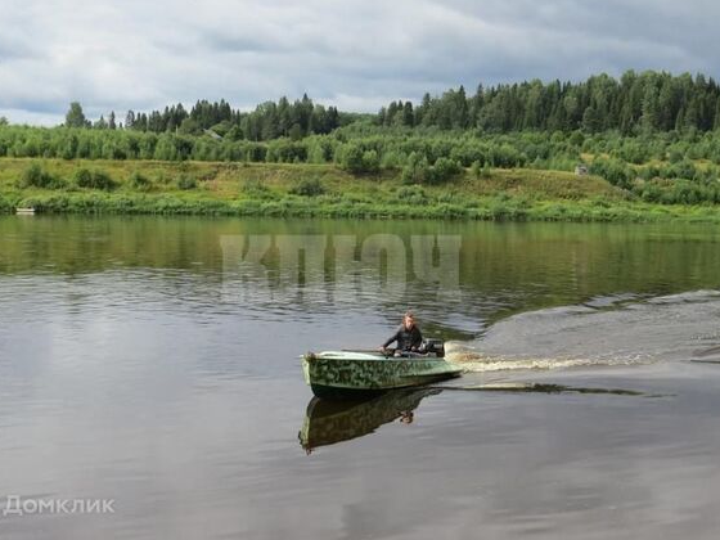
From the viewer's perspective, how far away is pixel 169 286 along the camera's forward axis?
5576 cm

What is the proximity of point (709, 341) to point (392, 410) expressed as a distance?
754 inches

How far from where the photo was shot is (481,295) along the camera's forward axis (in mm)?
54160

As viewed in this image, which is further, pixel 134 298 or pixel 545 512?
pixel 134 298

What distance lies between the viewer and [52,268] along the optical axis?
63797 millimetres

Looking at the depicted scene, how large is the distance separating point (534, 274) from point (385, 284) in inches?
542

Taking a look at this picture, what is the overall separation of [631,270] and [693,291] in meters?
12.9

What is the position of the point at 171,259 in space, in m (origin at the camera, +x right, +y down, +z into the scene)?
(-16.12, -0.93, 72.21)

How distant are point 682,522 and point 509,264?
5528cm

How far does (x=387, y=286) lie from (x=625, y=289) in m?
16.1

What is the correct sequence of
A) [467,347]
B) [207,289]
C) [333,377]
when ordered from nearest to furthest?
[333,377] → [467,347] → [207,289]

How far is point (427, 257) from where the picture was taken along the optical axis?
76720mm

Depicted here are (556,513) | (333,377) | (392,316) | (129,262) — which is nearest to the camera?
(556,513)

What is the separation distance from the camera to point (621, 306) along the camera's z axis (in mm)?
49862

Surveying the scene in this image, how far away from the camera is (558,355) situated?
35.9 m

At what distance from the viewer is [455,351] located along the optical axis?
3579 centimetres

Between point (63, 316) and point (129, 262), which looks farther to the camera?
point (129, 262)

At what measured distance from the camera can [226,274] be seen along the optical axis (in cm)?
6248

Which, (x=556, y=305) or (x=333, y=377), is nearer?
(x=333, y=377)

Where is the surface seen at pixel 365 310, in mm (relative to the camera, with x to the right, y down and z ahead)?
(319, 2249, 47115)

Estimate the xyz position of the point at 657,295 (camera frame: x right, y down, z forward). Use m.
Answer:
(19.20, 1.62, 55.17)

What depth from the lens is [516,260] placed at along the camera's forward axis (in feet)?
251

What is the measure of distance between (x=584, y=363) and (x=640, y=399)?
18.4ft
